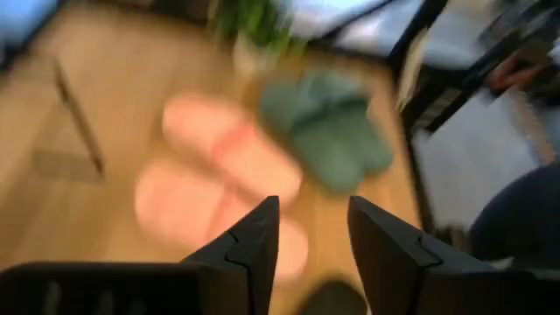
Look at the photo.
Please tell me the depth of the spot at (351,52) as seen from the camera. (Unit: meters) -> It's roughly 0.665 meters from the lens.
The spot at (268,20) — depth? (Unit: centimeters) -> Estimated at 49.4 centimeters.
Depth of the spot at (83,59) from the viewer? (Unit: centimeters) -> 48.6 centimeters, roughly.
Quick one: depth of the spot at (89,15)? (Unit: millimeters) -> Its depth is about 541 millimeters.
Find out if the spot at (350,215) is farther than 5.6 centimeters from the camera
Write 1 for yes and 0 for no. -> 1
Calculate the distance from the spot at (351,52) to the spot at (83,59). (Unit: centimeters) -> The distance is about 54.4 centimeters.
